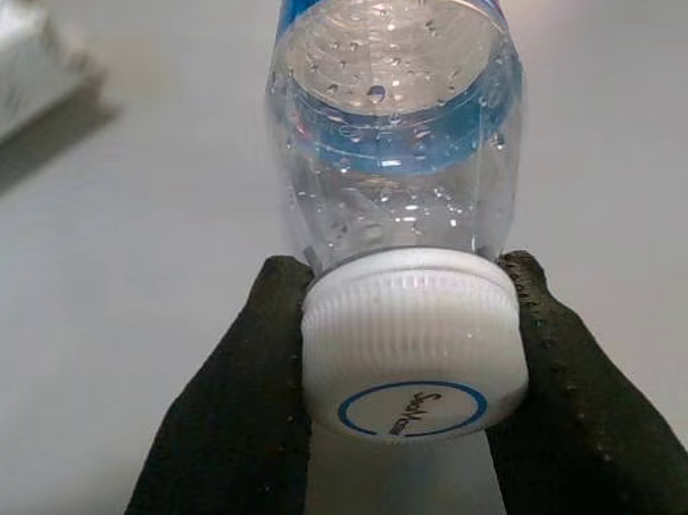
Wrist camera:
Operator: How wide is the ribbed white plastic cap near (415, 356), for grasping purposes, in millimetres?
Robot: 28 millimetres
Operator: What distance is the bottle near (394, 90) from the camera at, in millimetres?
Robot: 93 millimetres
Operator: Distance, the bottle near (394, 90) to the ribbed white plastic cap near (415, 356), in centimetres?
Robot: 4.9 centimetres
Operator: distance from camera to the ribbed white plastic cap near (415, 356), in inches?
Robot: 2.6 inches
